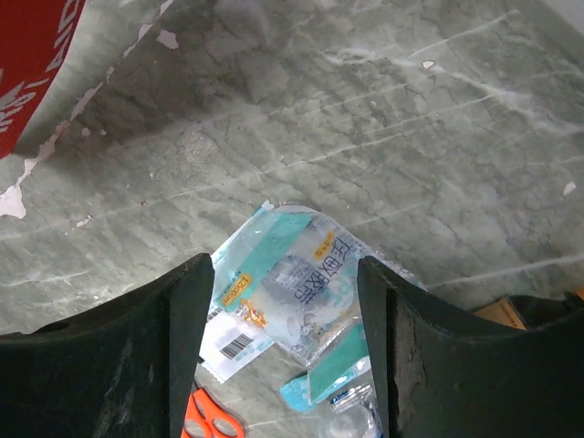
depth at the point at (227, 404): 22.1 cm
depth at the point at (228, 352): 20.3 cm
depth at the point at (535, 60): 13.3 cm
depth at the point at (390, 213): 16.2 cm
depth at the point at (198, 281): 13.0 cm
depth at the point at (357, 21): 13.6 cm
